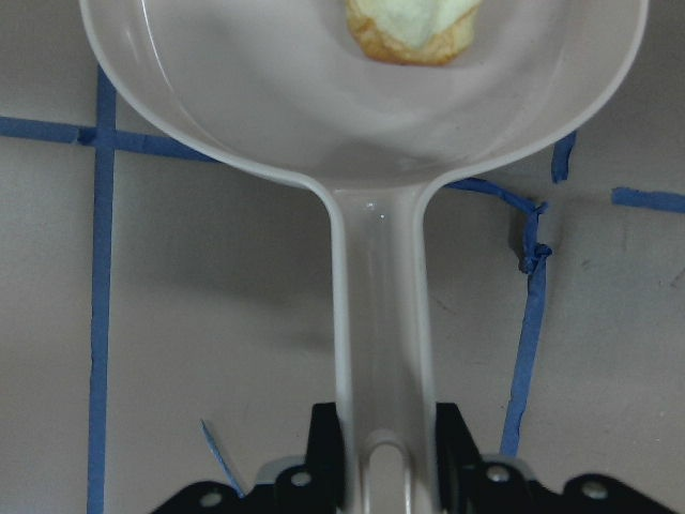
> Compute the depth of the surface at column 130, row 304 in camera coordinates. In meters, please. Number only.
0.271
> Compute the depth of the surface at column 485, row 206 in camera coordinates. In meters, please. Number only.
0.261
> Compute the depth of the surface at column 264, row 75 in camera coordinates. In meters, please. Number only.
0.221
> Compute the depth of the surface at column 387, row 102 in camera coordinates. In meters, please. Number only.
0.225
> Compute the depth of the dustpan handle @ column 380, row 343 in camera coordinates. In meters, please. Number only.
0.159
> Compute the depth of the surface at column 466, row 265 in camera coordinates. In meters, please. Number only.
0.266
